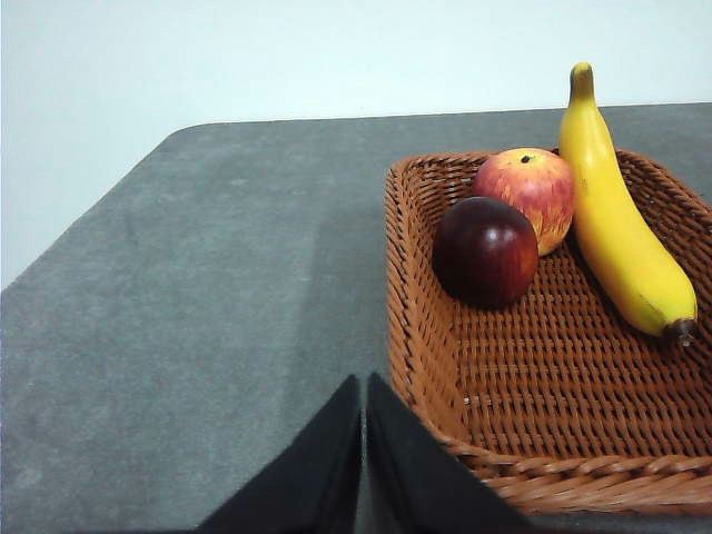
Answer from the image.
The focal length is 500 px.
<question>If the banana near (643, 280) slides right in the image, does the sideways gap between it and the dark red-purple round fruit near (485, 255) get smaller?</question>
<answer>no</answer>
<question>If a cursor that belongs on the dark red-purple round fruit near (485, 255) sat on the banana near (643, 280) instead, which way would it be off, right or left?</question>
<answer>right</answer>
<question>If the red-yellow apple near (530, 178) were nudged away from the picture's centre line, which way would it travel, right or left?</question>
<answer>right</answer>
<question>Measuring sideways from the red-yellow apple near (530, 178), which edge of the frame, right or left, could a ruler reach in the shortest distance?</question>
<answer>right</answer>
